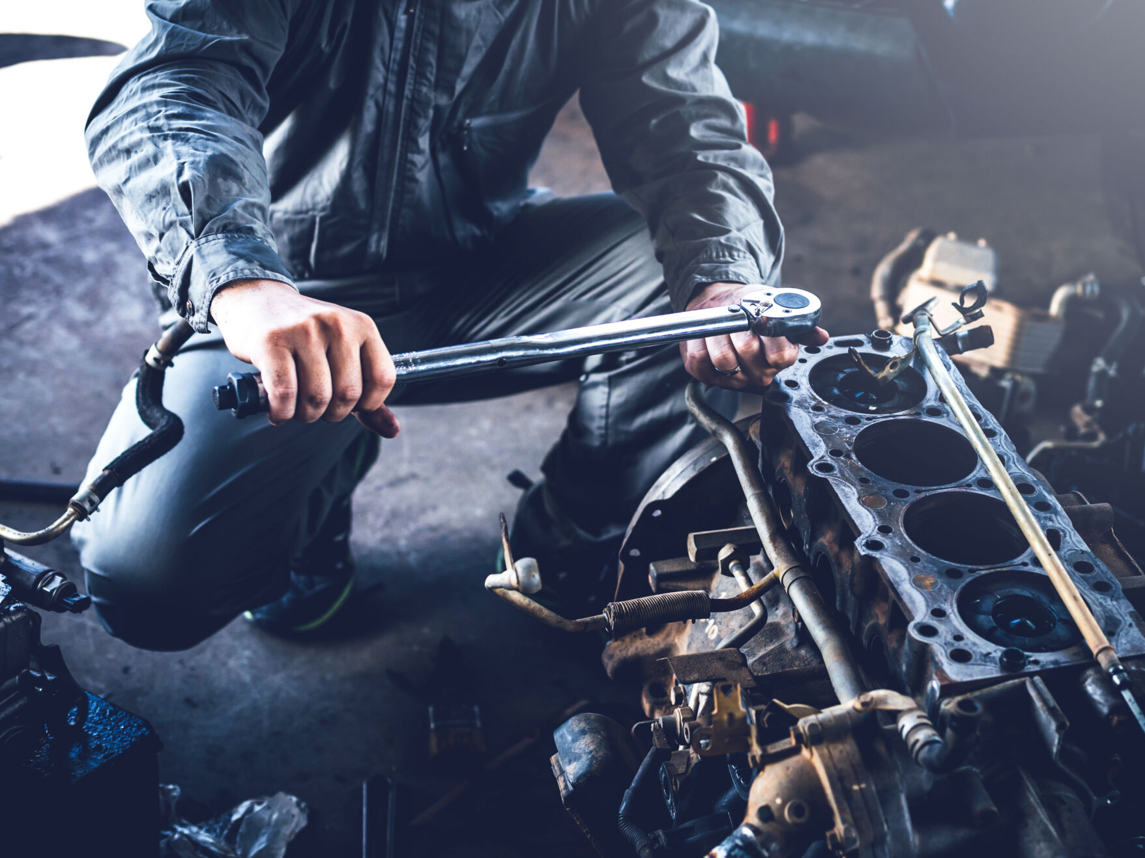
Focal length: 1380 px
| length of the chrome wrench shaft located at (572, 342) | 0.5 m |
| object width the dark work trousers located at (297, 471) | 0.4 m |
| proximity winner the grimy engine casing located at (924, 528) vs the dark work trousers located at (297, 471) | the grimy engine casing |
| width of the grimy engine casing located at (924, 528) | 0.2 m |
